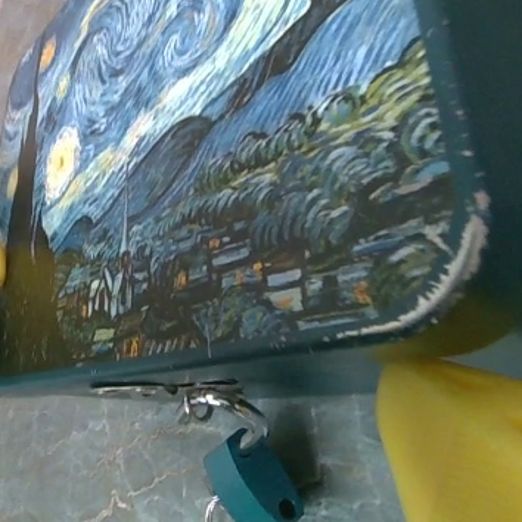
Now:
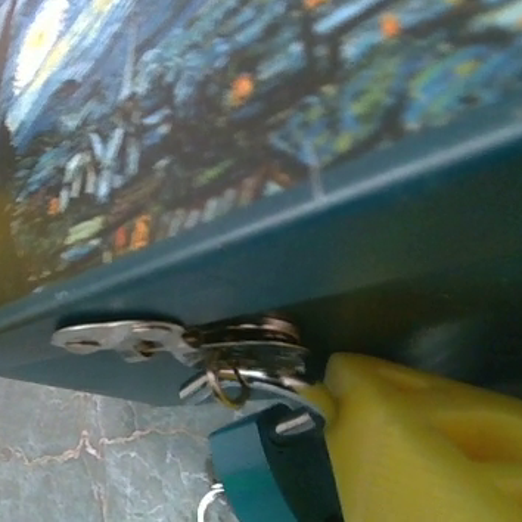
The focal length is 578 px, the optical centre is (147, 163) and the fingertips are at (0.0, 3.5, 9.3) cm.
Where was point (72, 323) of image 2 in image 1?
[101, 386]
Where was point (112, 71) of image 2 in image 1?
[115, 227]
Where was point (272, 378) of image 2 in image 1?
[228, 404]
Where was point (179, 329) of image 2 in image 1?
[162, 388]
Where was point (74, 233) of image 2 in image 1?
[98, 334]
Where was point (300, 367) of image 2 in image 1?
[241, 396]
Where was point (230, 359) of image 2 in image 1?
[199, 391]
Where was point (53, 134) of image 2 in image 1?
[80, 256]
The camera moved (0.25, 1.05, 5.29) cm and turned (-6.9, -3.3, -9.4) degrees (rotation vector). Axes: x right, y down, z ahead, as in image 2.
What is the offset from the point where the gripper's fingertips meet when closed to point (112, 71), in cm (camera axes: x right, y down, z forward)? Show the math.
Match in image 1: (115, 227)
Lens distortion: small
Corrected for the turn = (115, 227) rotated by (6.9, 3.3, 9.4) degrees = (144, 154)
Parallax in y = 154 - 71 = 83 px
Pixels from centre = 154 - 163 = -9 px
Depth = (focal length × move down - pixels from centre × move ahead) / parallax = (578 × 1.05 - (-9) × 5.29) / 83 = (606.9 - (-47.61)) / 83 = 654.51 / 83 = 7.9 cm
Right of the camera = (x - centre x) × depth / focal length = (112 - 147) × 7.9 / 578 = -0.5 cm
Down from the camera = (y - centre y) × depth / focal length = (71 - 163) × 7.9 / 578 = -1.3 cm
From the fingertips = (right, down, depth) - fingertips = (-0.5, -1.3, 7.9) - (0.0, 3.5, 9.3) = (-0.5, -4.8, -1.4) cm
Between the fingers? no
